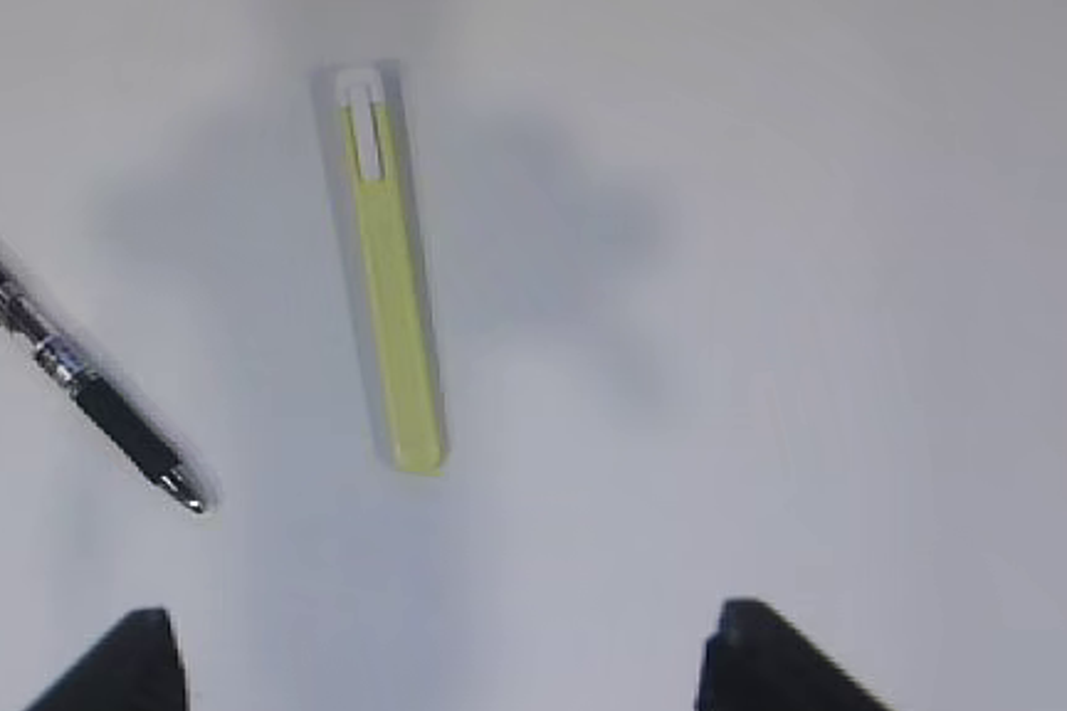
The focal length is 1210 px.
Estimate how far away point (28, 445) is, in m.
0.393
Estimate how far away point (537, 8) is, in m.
0.384
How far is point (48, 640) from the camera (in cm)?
38.8
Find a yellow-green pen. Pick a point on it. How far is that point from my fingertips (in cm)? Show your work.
Where the fingertips would meet: at (432, 638), depth ≈ 12.1 cm
Yellow-green pen: at (386, 248), depth ≈ 37.5 cm
Forward = object depth - fingertip depth = 37.5 - 12.1 = 25.4 cm
Right of the fingertips ≈ -1.7 cm
Down from the fingertips ≈ -6.8 cm
Distance = sqrt(forward^2 + right^2 + down^2) = sqrt(25.4^2 + (-1.7)^2 + (-6.8)^2) = 26.3 cm
